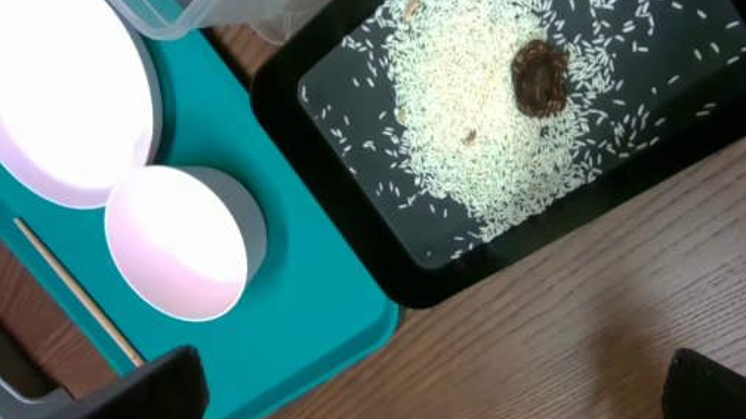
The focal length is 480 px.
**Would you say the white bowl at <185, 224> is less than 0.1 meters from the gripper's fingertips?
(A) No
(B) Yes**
(A) No

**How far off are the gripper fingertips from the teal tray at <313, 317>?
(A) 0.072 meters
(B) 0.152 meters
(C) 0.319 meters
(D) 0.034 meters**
(C) 0.319 meters

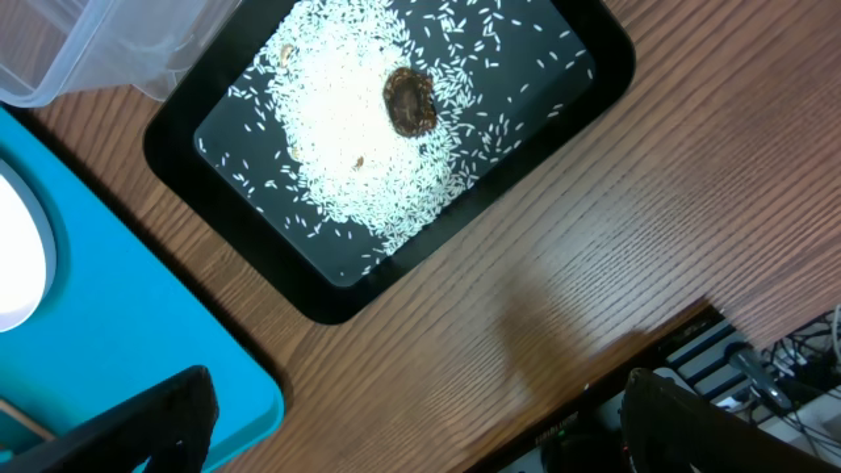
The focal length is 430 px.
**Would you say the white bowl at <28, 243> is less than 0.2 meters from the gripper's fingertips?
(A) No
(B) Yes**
(A) No

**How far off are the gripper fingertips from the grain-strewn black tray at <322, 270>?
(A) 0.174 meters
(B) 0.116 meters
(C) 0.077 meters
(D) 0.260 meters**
(D) 0.260 meters

